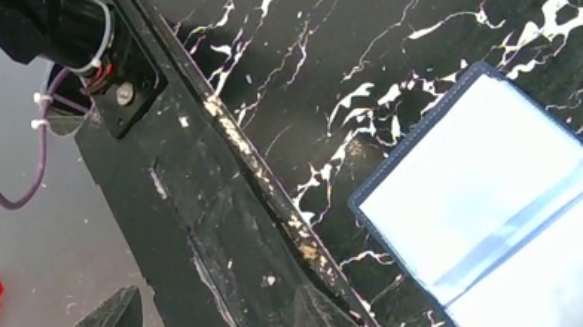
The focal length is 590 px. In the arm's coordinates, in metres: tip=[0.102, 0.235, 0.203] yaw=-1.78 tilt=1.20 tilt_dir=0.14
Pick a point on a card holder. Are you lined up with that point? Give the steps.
Card holder: at (540, 250)
Going straight down, the gripper lands at: (464, 320)
Gap right in the picture: about 0.036 m
Gap up in the picture: about 0.031 m
Picture right, in the arm's axes = (cos(yaw), sin(yaw)) = (cos(-1.78), sin(-1.78)) = (-0.208, -0.978)
Picture up, in the arm's axes = (-sin(yaw), cos(yaw)) = (0.978, -0.208)
Move = gap right * picture right + gap up * picture up = 0.036 * (-0.208, -0.978) + 0.031 * (0.978, -0.208) = (0.023, -0.042) m
Goal = tip + move = (0.102, 0.235) + (0.023, -0.042) = (0.125, 0.193) m
Length of the move = sqrt(0.023^2 + (-0.042)^2) = 0.048 m
Lined up (within 0.02 m)? 0.048 >= 0.02, so no
